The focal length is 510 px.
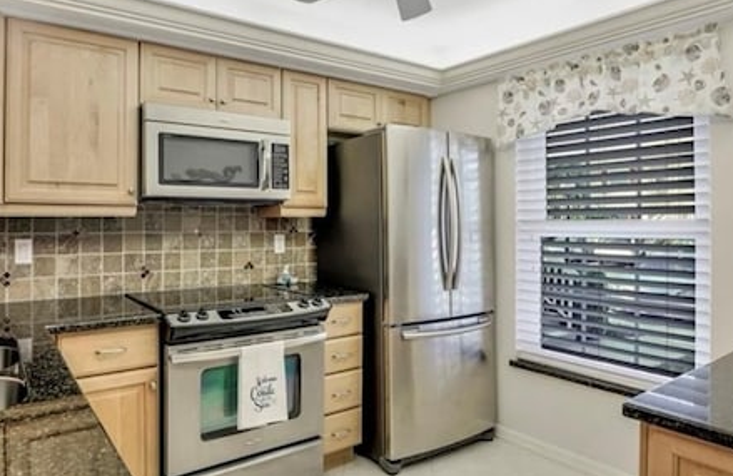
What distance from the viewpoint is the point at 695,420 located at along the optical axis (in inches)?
46.1

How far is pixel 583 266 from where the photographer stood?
9.77 ft

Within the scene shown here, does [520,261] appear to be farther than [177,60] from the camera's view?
Yes

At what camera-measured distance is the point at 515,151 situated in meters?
3.19

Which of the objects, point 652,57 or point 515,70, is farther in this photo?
point 515,70

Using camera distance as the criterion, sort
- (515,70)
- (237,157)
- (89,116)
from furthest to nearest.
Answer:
1. (515,70)
2. (237,157)
3. (89,116)

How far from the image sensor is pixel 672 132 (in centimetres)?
263

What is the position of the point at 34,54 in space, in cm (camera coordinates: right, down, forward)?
(-143, -79, 202)

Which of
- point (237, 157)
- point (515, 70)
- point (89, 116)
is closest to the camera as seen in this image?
point (89, 116)

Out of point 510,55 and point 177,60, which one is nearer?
point 177,60

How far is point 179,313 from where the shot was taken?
209cm

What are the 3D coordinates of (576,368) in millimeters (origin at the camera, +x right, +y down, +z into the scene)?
(1122, 703, 2984)

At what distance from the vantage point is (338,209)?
306 cm

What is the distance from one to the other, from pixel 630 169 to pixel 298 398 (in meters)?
2.02

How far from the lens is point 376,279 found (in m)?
2.80

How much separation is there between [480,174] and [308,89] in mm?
1130

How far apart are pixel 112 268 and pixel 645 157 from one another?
274 cm

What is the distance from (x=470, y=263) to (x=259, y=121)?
1434 millimetres

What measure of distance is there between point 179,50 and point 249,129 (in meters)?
0.52

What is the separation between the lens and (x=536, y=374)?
3130 millimetres

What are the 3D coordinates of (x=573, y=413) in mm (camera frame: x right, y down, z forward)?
(1095, 941, 2968)

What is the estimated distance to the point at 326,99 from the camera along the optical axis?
301cm

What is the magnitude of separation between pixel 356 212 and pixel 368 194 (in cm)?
14
